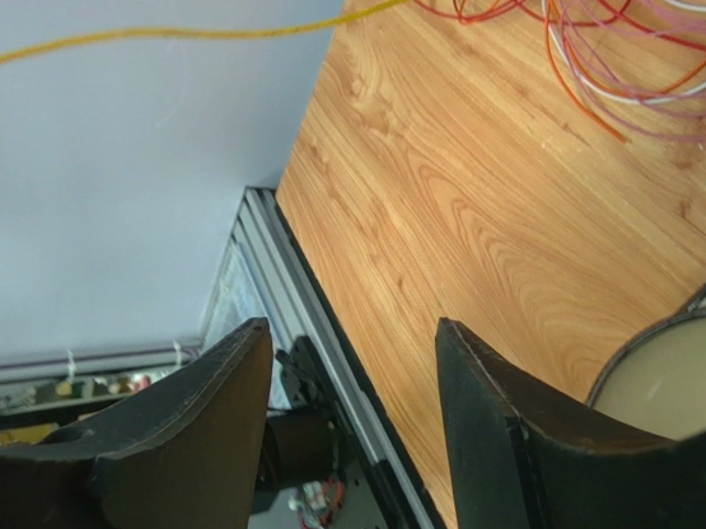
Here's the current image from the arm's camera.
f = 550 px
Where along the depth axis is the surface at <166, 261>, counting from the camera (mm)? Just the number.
682
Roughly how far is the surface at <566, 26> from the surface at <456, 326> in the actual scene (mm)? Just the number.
228
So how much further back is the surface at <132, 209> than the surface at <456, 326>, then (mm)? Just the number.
479
